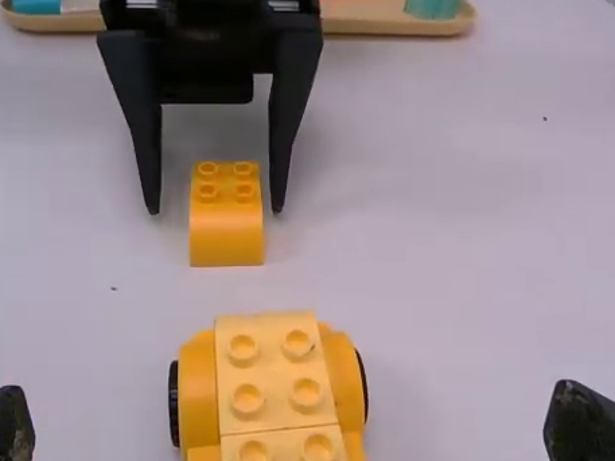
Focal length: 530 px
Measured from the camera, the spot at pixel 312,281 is 23 centimetres away.
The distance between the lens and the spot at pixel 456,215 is 27 centimetres.
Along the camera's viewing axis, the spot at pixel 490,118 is 34 centimetres out.
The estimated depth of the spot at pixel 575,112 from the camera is 36 centimetres.
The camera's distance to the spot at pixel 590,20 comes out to 49 centimetres.
